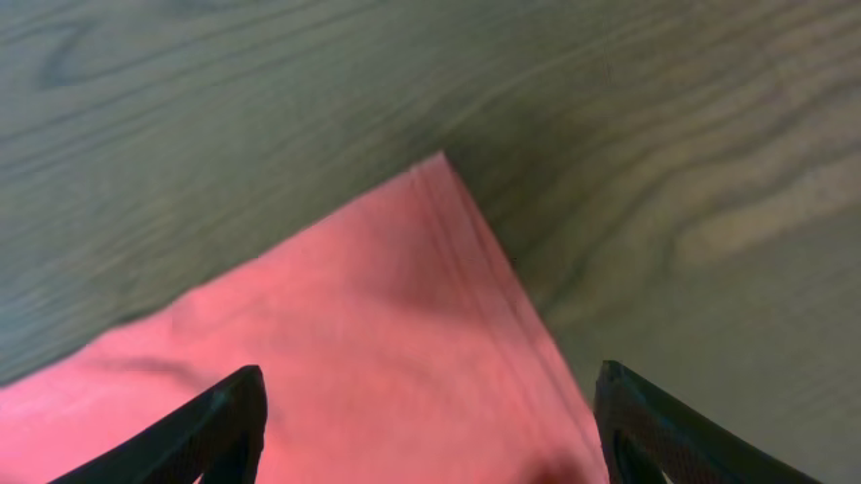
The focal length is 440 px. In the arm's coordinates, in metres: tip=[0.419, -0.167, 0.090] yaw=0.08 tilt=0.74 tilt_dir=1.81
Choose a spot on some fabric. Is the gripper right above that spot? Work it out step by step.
Fabric: pixel (381, 317)
Where the gripper would land: (461, 389)
Gap right in the picture ≈ -0.036 m
Gap up in the picture ≈ 0.031 m
Picture right, in the arm's axes = (cos(yaw), sin(yaw)) = (cos(0.08), sin(0.08)) = (0.997, 0.080)
Picture up, in the arm's axes = (-sin(yaw), cos(yaw)) = (-0.080, 0.997)
Move = gap right × picture right + gap up × picture up = -0.036 × (0.997, 0.080) + 0.031 × (-0.080, 0.997) = (-0.038, 0.028) m
Target = tip + move = (0.419, -0.167) + (-0.038, 0.028) = (0.381, -0.139) m
Length of the move = √((-0.038)² + 0.028²) = 0.047 m
Lined up (within 0.02 m)? 0.047 ≥ 0.02, so no
